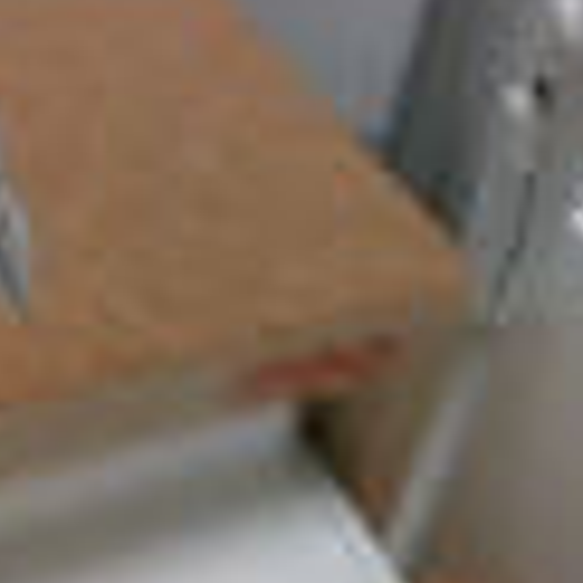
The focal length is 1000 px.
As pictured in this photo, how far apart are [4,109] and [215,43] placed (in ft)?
0.438

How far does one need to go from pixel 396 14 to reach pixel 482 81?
0.070 metres

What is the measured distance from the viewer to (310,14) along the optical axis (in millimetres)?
645

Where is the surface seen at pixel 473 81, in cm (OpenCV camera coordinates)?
(10.1, -11.7, 55.7)

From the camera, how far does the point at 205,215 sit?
1.411 feet

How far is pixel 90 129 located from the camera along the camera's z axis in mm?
462

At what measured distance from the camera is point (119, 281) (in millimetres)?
389

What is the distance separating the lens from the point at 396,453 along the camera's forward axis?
1.550 ft

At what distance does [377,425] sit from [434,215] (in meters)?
0.182

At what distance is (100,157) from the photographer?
1.464 ft

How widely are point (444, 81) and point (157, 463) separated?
274 millimetres

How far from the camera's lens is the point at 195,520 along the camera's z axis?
443 mm

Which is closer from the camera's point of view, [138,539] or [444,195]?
[138,539]

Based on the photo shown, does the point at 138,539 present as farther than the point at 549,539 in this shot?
No

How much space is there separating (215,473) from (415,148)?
0.242 m

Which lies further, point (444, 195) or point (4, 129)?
point (444, 195)

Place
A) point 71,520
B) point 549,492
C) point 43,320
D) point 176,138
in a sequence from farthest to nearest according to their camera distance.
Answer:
point 549,492, point 176,138, point 71,520, point 43,320

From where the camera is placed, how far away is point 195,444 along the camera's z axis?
454mm

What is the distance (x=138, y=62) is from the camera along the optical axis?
20.26 inches

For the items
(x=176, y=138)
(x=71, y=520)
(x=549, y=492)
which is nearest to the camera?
(x=71, y=520)

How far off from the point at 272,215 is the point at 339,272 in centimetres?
4.3

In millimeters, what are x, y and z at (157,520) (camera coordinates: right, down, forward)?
(-58, 99, 438)

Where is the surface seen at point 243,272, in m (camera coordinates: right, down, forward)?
(-0.019, -0.008, 0.407)
